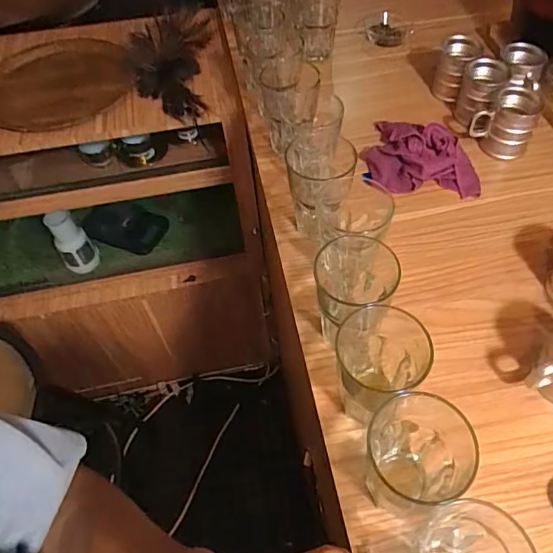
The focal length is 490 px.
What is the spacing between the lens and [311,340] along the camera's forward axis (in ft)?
1.96

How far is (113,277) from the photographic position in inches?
50.12

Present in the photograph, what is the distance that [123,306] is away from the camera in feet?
4.21

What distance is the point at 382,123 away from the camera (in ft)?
2.63

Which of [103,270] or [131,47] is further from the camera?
[103,270]

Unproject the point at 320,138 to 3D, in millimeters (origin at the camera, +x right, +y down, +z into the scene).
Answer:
(62, -190, 668)

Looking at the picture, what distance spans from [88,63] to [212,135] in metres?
0.32

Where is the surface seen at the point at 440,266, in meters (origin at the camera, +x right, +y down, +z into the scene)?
(0.222, -0.013, 0.651)

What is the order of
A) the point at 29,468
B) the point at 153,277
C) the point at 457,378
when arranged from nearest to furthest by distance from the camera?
the point at 29,468 < the point at 457,378 < the point at 153,277

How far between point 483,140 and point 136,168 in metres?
0.72

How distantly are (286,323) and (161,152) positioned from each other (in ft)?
2.02

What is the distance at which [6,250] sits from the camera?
1345 millimetres

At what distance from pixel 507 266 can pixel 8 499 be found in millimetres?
594

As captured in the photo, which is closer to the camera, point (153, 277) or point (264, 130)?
point (264, 130)

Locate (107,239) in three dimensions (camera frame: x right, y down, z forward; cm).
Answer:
(-44.8, -10.1, 134.6)

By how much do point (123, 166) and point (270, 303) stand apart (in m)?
0.52

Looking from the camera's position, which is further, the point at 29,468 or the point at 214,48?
the point at 214,48

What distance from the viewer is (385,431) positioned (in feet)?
1.52

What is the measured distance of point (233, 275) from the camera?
126.9 cm

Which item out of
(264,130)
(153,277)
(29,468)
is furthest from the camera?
(153,277)

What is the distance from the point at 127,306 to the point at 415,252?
849mm

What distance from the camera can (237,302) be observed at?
4.473 ft

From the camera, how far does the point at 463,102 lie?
2.585 ft
